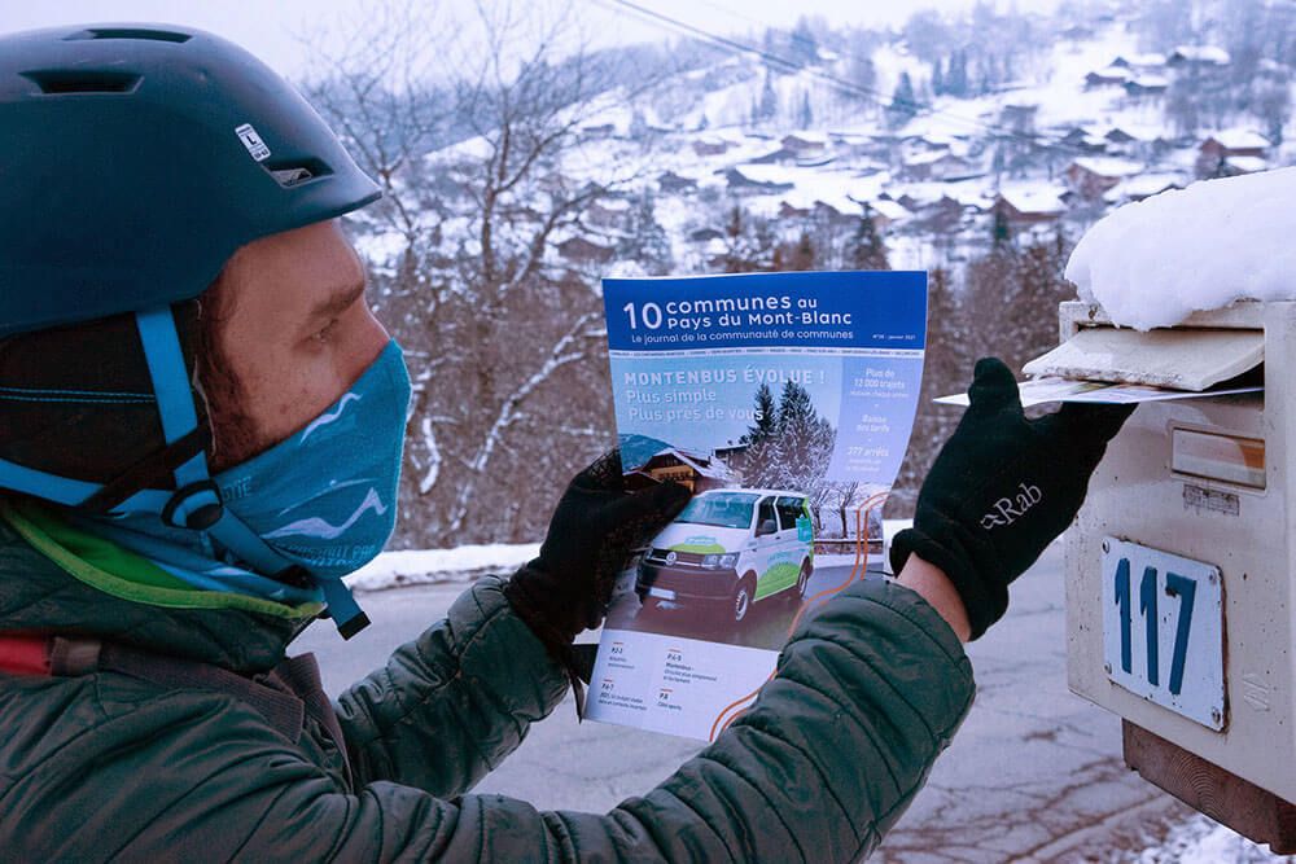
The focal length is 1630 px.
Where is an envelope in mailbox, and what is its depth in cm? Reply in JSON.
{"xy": [1100, 393], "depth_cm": 98.4}
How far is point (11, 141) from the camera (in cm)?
89.7
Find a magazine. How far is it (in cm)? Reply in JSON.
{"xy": [749, 470], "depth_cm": 105.2}
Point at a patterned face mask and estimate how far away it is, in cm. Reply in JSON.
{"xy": [332, 477], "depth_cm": 98.7}
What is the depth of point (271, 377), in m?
0.94
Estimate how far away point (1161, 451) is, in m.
1.12
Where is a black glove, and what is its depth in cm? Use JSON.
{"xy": [1002, 490], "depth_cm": 94.2}
